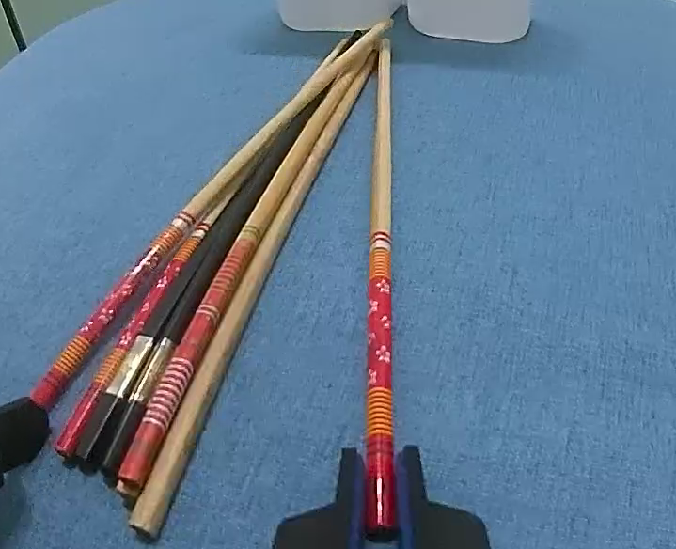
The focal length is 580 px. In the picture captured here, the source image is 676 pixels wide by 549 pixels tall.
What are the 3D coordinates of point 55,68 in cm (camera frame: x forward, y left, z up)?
(34.2, 19.2, 14.3)

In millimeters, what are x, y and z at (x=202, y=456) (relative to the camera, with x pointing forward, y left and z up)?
(131, 33, -43)

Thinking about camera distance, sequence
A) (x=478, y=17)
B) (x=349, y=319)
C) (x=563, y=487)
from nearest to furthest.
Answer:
(x=563, y=487)
(x=349, y=319)
(x=478, y=17)

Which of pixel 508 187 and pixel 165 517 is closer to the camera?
pixel 165 517

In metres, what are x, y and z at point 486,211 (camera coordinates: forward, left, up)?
(0.179, -0.047, 0.020)

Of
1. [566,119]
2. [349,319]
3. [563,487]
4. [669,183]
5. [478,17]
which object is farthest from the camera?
[478,17]

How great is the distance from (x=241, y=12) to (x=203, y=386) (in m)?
0.291

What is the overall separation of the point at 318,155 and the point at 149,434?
0.383 ft

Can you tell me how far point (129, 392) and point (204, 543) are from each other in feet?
0.153

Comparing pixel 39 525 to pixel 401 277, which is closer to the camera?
pixel 39 525

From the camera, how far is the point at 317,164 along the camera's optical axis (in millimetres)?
202

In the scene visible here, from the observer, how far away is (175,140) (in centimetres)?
23.7

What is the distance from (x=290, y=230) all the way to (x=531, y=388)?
0.297 feet

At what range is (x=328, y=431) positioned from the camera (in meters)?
0.132

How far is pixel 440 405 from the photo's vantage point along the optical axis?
0.133m

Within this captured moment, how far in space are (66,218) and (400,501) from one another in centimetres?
17.5

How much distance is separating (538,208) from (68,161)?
0.202 metres

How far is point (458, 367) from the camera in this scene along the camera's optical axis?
14.0 centimetres

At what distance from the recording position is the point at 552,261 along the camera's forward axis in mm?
161

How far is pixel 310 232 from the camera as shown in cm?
18.2

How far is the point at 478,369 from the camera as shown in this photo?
139 millimetres

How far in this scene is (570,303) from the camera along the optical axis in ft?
0.489

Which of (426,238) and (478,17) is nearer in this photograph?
(426,238)
